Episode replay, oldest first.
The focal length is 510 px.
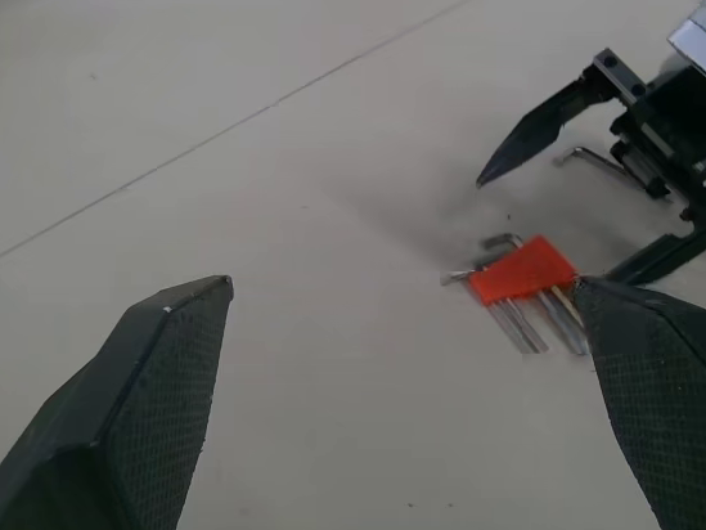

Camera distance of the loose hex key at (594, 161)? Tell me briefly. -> That's 30.7 cm.
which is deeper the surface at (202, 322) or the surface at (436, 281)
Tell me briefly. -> It's the surface at (436, 281).
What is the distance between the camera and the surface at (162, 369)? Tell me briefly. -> About 7.0 cm from the camera.
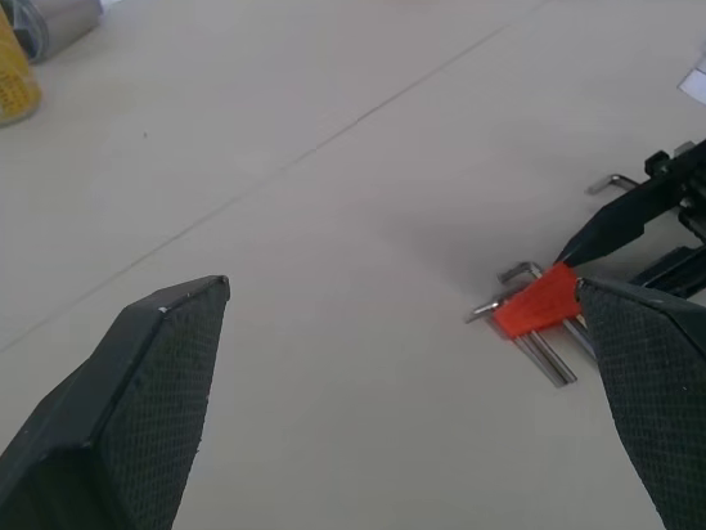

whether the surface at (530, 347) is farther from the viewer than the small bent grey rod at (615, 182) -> no
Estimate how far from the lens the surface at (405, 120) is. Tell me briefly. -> It's 37.9 cm away.
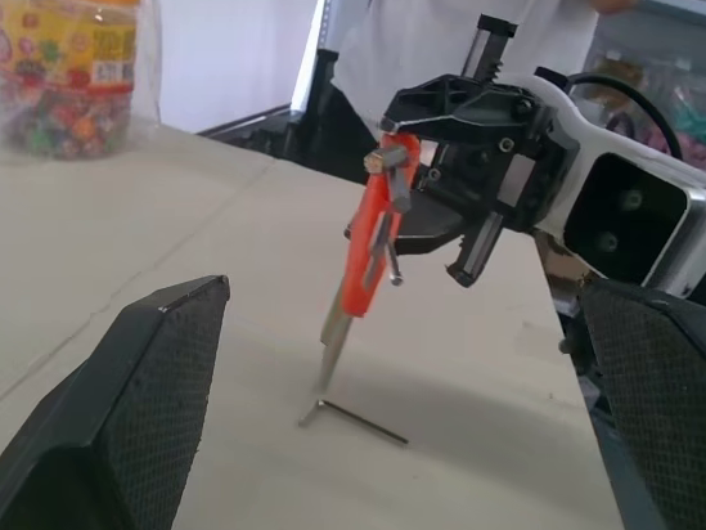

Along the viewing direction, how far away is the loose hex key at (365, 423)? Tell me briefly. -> 34.5 cm.
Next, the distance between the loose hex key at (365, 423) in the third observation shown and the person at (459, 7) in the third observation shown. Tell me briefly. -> Looks like 70.1 cm.
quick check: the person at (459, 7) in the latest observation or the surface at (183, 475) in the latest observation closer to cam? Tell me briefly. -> The surface at (183, 475) in the latest observation.
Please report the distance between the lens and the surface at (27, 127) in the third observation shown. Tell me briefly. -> I'd estimate 57.8 cm.
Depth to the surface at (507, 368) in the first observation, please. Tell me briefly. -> Approximately 21.1 cm.
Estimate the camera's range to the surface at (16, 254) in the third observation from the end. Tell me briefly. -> 23.5 cm from the camera.
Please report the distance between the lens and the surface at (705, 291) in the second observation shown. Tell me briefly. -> It's 23.8 cm away.
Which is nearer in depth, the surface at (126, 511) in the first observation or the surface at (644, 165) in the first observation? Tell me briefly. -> That's the surface at (126, 511) in the first observation.
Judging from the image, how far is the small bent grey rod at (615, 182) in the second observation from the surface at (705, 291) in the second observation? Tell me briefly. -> About 9.4 cm, straight-line.
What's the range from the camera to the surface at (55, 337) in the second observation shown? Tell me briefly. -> About 24.2 cm from the camera.
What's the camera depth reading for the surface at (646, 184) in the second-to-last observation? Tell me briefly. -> Its depth is about 24.5 cm.
